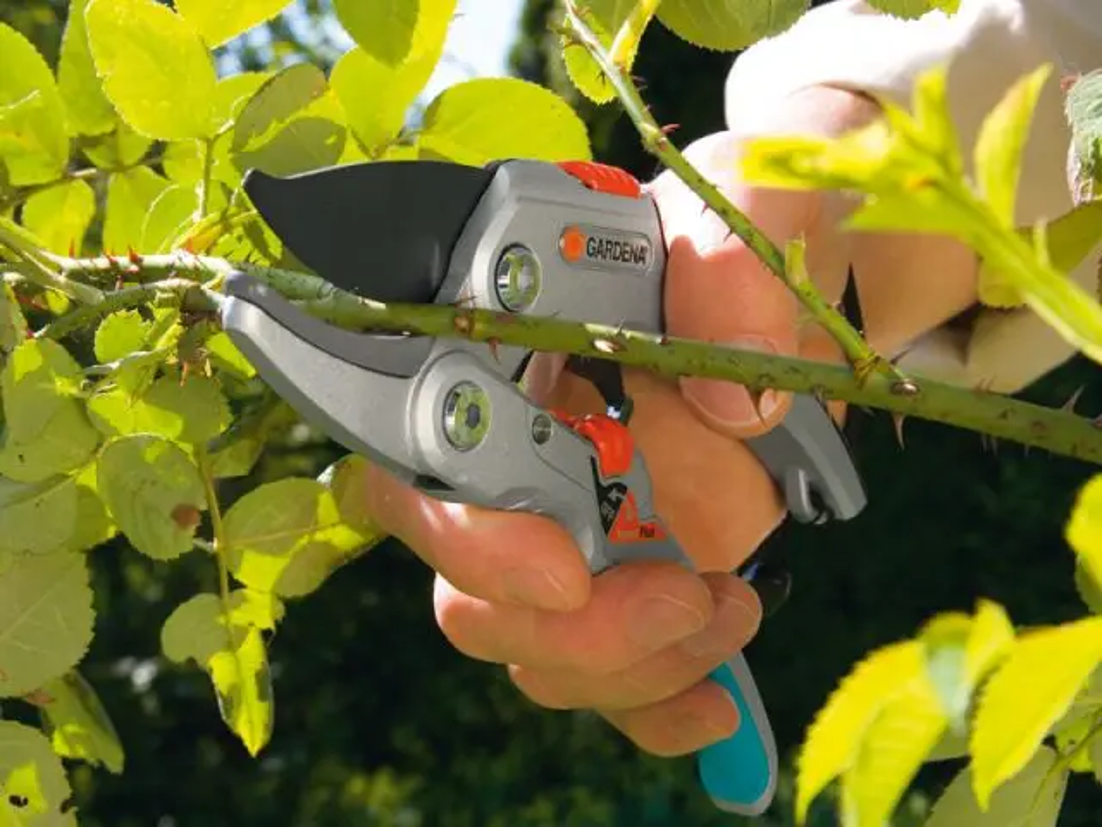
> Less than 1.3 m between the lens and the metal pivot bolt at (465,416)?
Yep
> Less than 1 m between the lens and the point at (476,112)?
Yep
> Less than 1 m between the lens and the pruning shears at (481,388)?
Yep
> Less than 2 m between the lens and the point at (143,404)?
Yep
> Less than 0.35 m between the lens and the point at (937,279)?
Nope
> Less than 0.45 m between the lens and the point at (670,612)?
Nope
